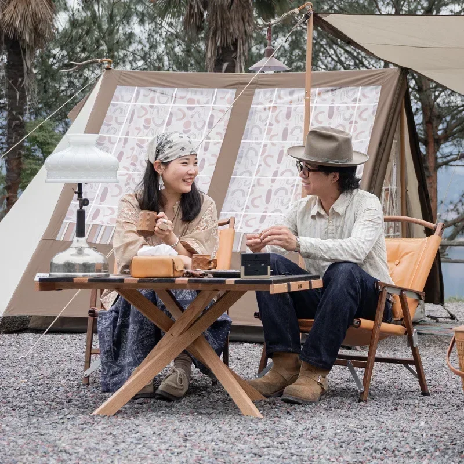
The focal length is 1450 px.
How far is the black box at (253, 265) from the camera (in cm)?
449.6
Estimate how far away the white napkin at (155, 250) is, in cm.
476.2
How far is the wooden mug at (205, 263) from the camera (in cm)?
496.5
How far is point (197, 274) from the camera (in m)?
4.684
